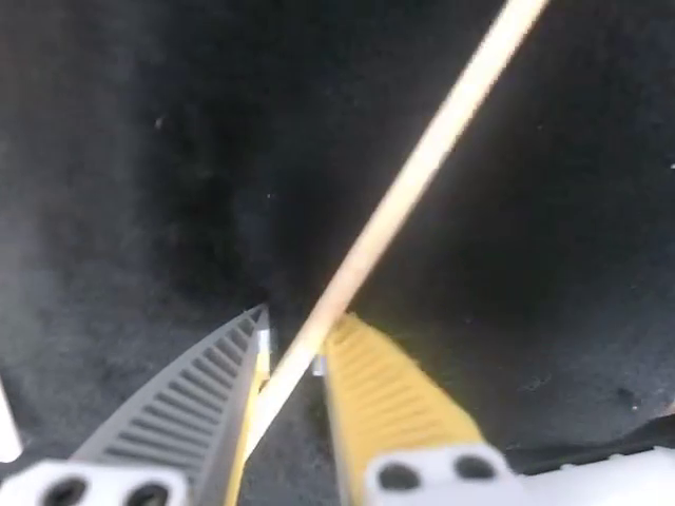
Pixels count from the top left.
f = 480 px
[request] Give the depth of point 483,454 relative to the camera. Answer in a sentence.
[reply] Point 483,454 sits about 7.8 centimeters away.
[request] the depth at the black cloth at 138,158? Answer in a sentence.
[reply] Its depth is about 11.4 centimeters.
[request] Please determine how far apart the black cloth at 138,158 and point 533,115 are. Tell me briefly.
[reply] roughly 9.2 centimeters
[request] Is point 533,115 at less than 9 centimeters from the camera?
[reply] no
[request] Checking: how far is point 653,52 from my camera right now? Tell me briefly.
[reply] 10.4 centimeters or so.
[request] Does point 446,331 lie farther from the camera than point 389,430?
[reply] yes
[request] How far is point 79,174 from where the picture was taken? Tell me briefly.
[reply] 11.6 centimeters from the camera.
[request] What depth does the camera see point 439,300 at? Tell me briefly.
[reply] 13.1 centimeters.
